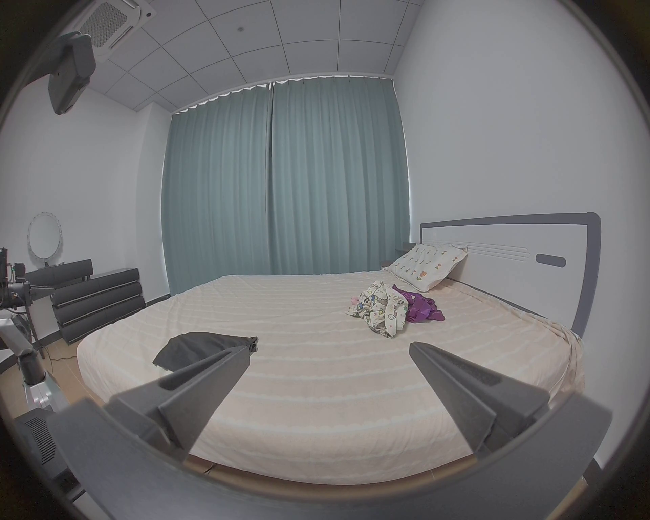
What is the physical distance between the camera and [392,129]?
171.5 centimetres

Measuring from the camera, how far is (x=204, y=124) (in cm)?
174.3

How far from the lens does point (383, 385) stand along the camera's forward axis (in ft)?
1.196

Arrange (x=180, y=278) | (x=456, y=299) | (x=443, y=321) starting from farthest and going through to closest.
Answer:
(x=180, y=278), (x=456, y=299), (x=443, y=321)

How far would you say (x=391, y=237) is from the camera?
6.398 feet

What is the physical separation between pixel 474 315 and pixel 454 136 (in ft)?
3.950

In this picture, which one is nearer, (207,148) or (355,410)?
(355,410)

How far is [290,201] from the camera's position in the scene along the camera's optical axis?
1.898 metres

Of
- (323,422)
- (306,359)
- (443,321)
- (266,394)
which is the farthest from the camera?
(443,321)

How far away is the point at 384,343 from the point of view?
21.25 inches

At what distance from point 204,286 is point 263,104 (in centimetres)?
224.1

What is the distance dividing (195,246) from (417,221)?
270.7 cm

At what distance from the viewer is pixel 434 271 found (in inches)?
39.83

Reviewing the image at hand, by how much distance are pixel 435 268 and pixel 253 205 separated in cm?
191.7

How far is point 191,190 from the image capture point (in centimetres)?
189.1

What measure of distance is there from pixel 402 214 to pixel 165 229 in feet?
10.391

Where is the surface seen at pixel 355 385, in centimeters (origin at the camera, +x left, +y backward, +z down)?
(-7.8, -37.4, 30.9)

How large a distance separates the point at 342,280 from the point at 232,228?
4.849 ft

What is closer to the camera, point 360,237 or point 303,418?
point 303,418

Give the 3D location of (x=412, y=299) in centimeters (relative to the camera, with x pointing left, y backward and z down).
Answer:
(-37.5, -69.2, 16.6)

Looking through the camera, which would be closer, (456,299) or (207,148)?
(456,299)

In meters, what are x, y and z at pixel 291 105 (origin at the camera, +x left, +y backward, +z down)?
(0.406, -1.730, -1.939)

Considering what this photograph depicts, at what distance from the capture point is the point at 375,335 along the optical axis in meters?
0.595
